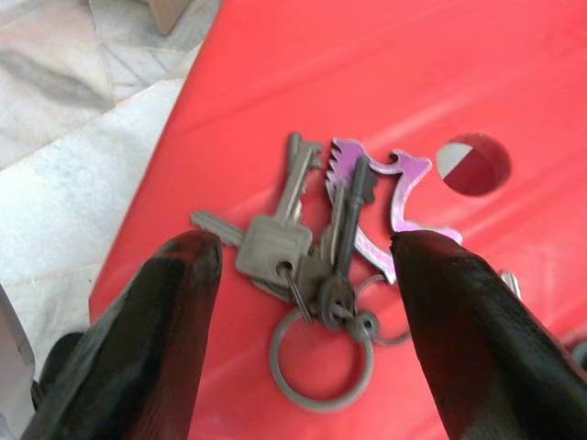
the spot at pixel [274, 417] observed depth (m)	0.115
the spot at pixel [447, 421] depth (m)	0.073
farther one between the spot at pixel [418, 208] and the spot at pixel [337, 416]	spot at pixel [418, 208]
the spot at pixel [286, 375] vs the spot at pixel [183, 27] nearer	spot at pixel [286, 375]
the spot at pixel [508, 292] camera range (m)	0.065
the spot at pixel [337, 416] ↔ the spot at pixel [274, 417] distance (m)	0.019
